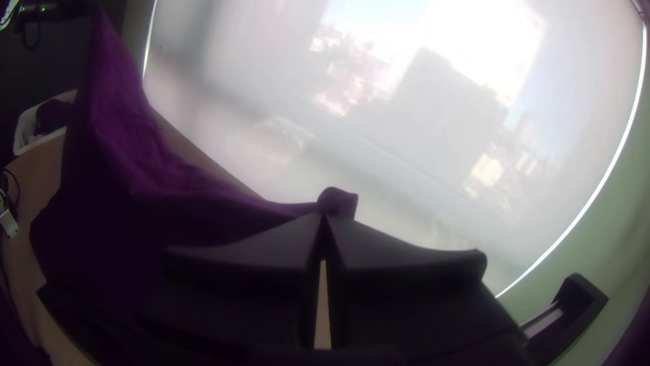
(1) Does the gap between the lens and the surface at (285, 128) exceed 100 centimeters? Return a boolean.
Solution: False
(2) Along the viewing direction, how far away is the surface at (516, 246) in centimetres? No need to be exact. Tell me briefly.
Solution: Looks like 48 centimeters.
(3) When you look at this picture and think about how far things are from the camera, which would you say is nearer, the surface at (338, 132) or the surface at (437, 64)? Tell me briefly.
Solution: The nearer one is the surface at (437, 64).
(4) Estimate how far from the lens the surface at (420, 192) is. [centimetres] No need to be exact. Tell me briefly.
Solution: 56 centimeters, roughly.
